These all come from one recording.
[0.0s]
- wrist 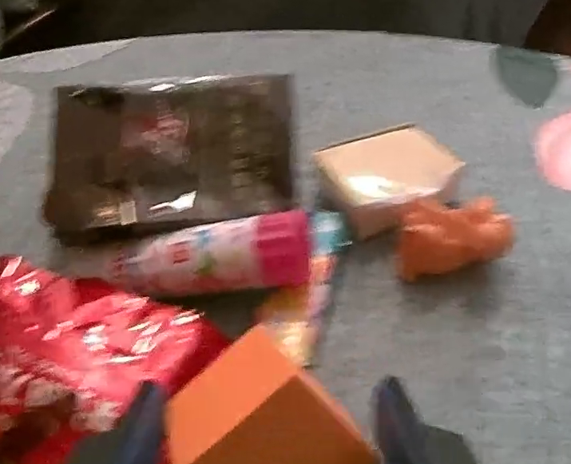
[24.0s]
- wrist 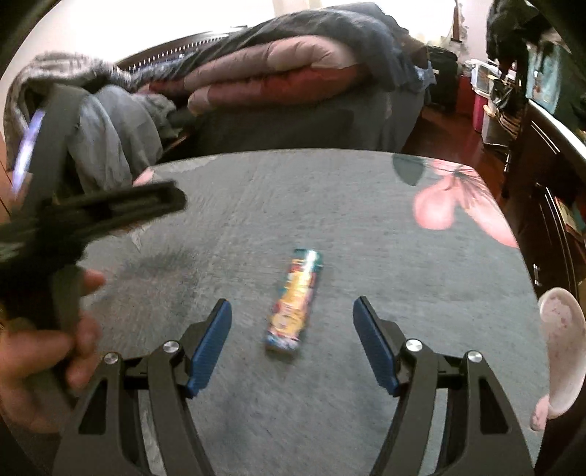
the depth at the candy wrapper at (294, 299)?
14.5 cm
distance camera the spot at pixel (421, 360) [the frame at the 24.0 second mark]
6.1 cm
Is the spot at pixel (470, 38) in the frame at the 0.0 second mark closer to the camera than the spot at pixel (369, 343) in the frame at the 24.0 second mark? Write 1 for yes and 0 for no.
0
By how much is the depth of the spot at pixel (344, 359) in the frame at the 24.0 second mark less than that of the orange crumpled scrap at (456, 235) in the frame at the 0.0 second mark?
3.1 cm
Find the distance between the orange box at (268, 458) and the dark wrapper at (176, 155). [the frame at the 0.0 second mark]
10.2 cm
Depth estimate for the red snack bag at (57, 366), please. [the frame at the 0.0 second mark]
12.6 cm
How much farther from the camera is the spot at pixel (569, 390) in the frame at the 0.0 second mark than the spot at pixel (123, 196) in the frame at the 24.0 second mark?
4.3 cm
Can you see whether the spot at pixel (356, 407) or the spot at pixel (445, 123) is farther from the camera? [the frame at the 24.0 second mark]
the spot at pixel (445, 123)
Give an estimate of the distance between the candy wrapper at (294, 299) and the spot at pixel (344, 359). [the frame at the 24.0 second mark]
5.1 cm
